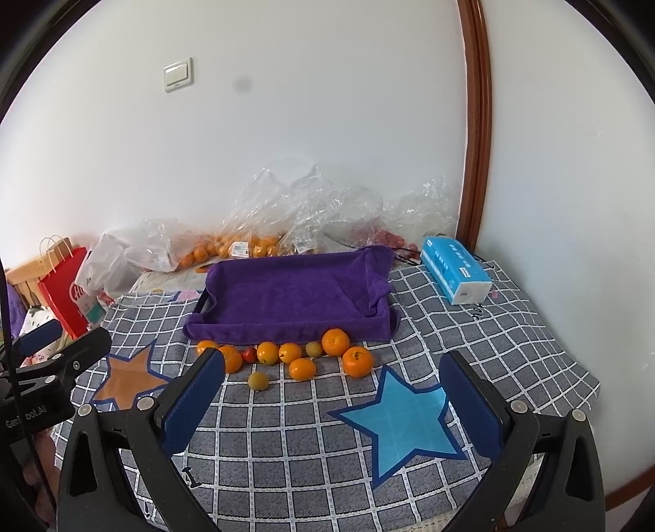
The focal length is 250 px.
The estimated depth of the surface at (333, 117) from the camera is 0.525 m.
The estimated depth of the surface at (177, 215) from the camera is 0.616 m.
The estimated depth of the surface at (281, 74) from the camera is 0.449 m.
The estimated depth of the surface at (529, 398) from the camera is 0.239 m.
